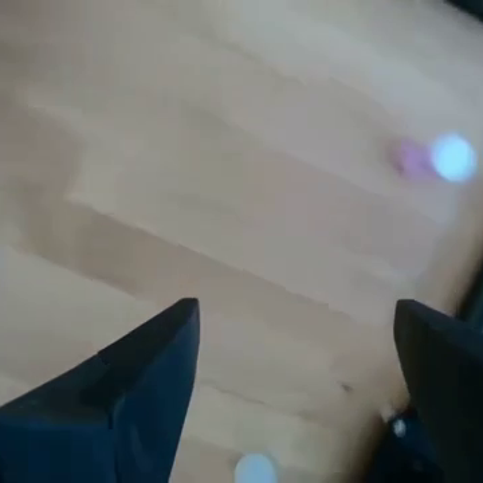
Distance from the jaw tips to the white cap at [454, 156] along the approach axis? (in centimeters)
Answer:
Roughly 24.3 centimeters.
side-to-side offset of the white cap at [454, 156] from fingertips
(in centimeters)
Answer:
Right by 13.9 centimeters.
